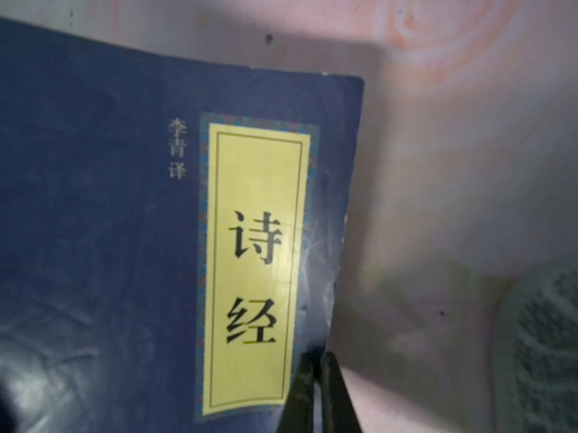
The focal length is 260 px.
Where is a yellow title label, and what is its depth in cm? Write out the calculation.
Location: (252, 262)
Opposite edges: (253, 405), (259, 128)
Span in the image = sqrt((259 - 253)^2 + (405 - 128)^2) = 277 px
Real span: about 8.2 cm
Distance from the camera = focal length * real span / span in the image = 260 * 8.2 / 277 = 7.7 cm
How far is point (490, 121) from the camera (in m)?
0.075
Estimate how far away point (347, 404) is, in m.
0.068
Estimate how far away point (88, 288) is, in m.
0.072
